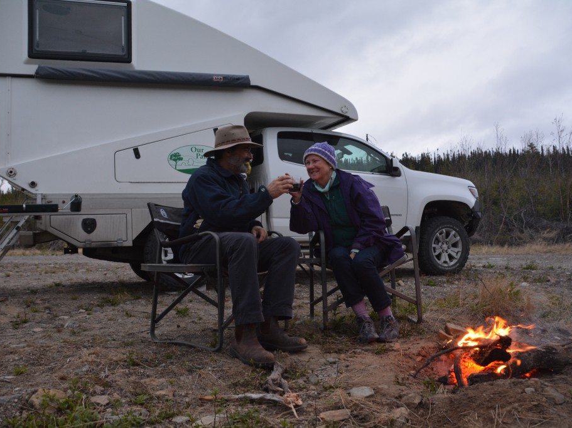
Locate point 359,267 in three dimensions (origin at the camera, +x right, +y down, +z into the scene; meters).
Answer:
(0.48, 0.36, 3.51)

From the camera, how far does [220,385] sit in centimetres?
260

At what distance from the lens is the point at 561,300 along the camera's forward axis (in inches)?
179

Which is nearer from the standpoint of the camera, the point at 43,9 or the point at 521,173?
the point at 43,9

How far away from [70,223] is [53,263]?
202 inches

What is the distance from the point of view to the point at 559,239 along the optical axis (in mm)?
13993

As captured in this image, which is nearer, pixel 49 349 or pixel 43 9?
pixel 49 349

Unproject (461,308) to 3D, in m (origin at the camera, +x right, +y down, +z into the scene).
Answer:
(1.36, 0.74, 4.14)

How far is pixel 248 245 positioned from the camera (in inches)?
118

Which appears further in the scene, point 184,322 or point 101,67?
point 101,67

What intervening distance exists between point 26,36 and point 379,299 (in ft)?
14.0

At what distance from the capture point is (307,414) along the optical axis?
2251 millimetres

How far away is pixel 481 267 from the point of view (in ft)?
25.1

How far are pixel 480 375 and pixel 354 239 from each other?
136 centimetres

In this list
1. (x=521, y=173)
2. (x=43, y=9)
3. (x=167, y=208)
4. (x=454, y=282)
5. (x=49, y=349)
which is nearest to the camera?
(x=49, y=349)

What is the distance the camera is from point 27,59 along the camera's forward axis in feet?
16.9

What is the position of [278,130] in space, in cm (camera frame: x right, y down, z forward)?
(-9, -98, 621)

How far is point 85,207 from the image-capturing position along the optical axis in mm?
5272

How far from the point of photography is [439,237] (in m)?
6.78

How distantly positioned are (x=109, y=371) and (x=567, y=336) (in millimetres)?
2638

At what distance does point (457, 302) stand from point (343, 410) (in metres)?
2.37

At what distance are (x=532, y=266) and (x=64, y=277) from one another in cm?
645

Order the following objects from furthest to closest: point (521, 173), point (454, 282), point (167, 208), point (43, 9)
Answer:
point (521, 173)
point (454, 282)
point (43, 9)
point (167, 208)
